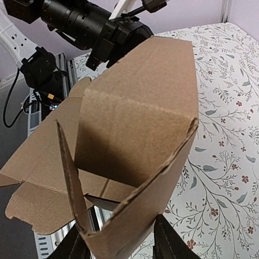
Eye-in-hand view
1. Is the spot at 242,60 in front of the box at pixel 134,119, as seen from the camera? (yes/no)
No
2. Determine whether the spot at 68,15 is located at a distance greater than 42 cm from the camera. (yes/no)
No
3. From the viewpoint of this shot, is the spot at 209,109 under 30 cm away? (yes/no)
No
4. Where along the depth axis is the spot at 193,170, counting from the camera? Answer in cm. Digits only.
34.7
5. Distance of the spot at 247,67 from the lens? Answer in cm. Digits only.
48.3
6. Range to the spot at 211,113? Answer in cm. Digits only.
41.1
